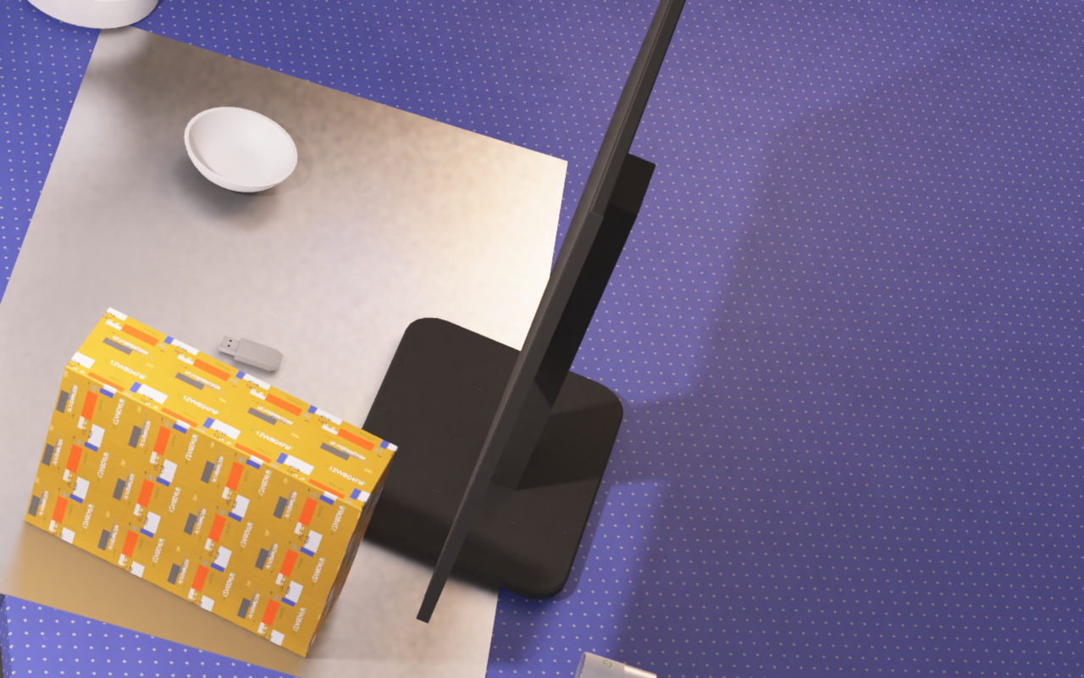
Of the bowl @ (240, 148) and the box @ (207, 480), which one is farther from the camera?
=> the bowl
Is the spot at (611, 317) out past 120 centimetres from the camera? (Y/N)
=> Y
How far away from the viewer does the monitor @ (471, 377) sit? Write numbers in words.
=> two hundred eight centimetres
